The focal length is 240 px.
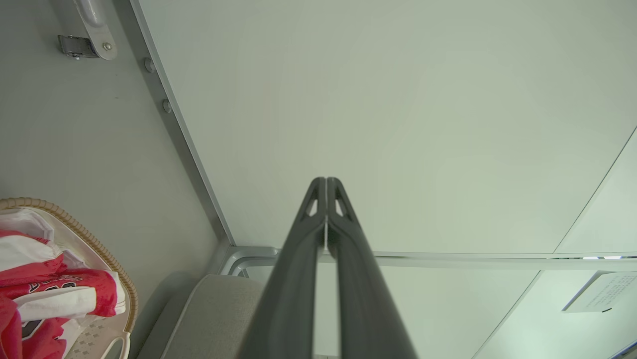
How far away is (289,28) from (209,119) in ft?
1.010

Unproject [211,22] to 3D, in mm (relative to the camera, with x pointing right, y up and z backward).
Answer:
(-229, 310, -497)

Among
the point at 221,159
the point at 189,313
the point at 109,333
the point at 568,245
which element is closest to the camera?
the point at 109,333

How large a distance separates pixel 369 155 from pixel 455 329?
44.00 inches

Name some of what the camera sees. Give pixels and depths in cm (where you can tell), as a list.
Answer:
- basket (94, 244): 33.7 cm
- clothing (44, 289)

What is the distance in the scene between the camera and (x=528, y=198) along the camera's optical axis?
683mm

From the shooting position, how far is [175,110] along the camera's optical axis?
0.622 meters

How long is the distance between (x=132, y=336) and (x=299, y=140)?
2.064 ft

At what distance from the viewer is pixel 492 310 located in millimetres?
1042

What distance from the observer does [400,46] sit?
49.1cm

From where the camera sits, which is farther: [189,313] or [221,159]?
[221,159]

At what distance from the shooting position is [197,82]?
1.882 ft

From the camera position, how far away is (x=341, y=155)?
2.150 ft

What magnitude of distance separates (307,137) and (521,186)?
610mm

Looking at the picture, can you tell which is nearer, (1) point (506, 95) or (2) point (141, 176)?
(1) point (506, 95)

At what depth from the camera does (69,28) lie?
0.409m

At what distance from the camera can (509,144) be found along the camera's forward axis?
0.591 meters

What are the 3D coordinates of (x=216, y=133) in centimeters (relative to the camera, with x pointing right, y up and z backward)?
(-28.0, 9.9, -65.1)
